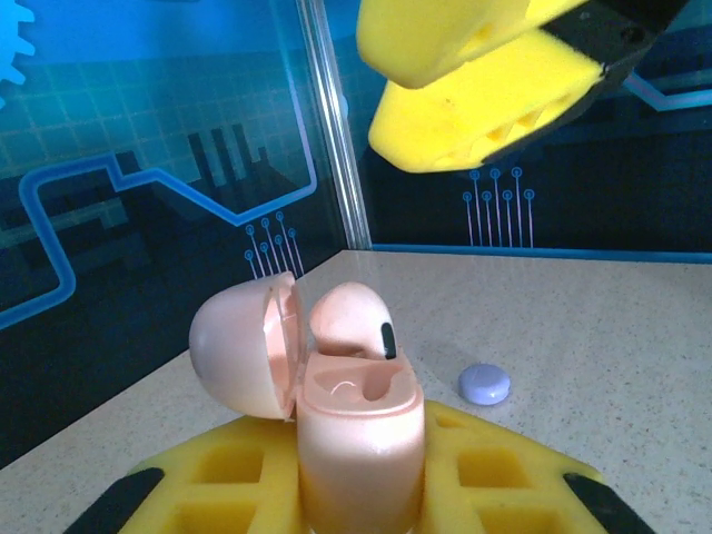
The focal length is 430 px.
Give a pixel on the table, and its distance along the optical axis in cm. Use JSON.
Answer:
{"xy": [601, 323], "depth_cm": 49.5}

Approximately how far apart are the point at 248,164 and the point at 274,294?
2.311 feet

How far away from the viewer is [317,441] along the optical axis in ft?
0.200

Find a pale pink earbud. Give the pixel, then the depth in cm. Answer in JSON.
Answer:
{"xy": [350, 320], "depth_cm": 8.4}

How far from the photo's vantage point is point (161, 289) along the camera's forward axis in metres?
0.616

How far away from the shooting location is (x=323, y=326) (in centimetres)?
8.3

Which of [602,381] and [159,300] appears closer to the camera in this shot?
[602,381]

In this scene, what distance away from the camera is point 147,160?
59.3 cm

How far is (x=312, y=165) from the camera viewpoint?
0.853 metres

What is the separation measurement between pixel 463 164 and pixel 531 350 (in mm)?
405

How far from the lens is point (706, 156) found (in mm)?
572

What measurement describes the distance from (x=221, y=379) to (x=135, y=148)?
60.9cm

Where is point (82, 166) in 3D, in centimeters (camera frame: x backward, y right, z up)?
(-52.9, -33.7, 12.3)

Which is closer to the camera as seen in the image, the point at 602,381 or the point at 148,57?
the point at 602,381

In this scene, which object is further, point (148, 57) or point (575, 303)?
point (148, 57)

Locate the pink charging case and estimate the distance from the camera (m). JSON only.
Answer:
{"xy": [358, 446], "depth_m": 0.059}

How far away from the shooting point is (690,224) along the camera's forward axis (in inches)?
24.07

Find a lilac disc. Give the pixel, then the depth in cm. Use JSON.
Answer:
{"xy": [486, 384], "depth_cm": 40.9}

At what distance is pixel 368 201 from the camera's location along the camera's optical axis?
0.924 m

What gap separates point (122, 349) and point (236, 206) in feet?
0.910

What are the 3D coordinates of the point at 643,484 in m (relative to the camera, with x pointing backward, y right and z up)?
(-0.305, 0.205, -0.155)
